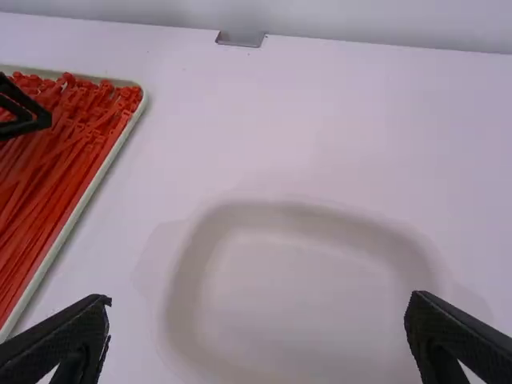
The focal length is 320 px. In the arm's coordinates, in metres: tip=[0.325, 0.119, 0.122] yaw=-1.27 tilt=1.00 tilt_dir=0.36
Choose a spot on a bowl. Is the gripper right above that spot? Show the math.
Bowl: pixel (305, 210)
Going straight down, the gripper lands at: (278, 354)
Gap right in the picture ~ 0.026 m
Gap up in the picture ~ 0.101 m
Picture right, in the arm's axes = (cos(yaw), sin(yaw)) = (cos(-1.27), sin(-1.27)) = (0.296, -0.955)
Picture up, in the arm's axes = (-sin(yaw), cos(yaw)) = (0.955, 0.296)
Move = gap right * picture right + gap up * picture up = 0.026 * (0.296, -0.955) + 0.101 * (0.955, 0.296) = (0.104, 0.005) m
Goal = tip + move = (0.325, 0.119) + (0.104, 0.005) = (0.429, 0.124) m
Length of the move = sqrt(0.104**2 + 0.005**2) = 0.104 m
Lined up (within 0.02 m)? 0.104 >= 0.02, so no
